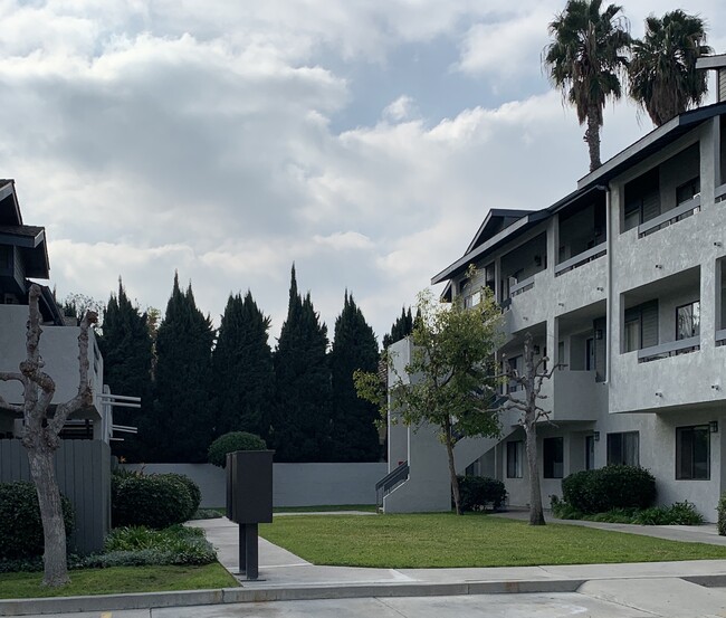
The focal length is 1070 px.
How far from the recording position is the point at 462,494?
34906 mm

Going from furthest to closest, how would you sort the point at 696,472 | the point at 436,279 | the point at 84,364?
the point at 436,279
the point at 696,472
the point at 84,364

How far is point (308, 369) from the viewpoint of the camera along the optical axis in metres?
51.2

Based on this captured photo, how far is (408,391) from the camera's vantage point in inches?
1288

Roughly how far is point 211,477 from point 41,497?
1357 inches

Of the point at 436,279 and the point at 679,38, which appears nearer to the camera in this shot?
the point at 679,38

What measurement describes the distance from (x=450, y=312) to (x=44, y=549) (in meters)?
19.4

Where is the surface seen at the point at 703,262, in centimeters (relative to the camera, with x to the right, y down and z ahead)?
(773, -107, 2431)

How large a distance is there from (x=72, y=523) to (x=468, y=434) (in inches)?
658

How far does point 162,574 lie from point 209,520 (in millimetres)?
16547

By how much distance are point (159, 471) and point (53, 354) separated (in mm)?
23210

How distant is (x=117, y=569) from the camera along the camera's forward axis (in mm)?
15086

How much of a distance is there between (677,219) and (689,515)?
7.56 meters

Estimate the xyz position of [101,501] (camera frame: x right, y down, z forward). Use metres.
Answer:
(-4.17, 3.06, 17.05)

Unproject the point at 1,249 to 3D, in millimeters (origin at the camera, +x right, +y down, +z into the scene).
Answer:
(-8994, -1474, 26641)

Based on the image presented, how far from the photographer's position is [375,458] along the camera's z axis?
5109 centimetres

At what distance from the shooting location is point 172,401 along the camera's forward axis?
160 ft

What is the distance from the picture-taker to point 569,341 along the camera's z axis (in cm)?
3531

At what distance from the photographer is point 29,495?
1578 centimetres

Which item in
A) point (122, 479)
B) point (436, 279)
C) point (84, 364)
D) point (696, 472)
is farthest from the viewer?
point (436, 279)

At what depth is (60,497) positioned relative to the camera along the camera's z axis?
53.5 ft

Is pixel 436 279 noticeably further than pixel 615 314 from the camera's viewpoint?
Yes
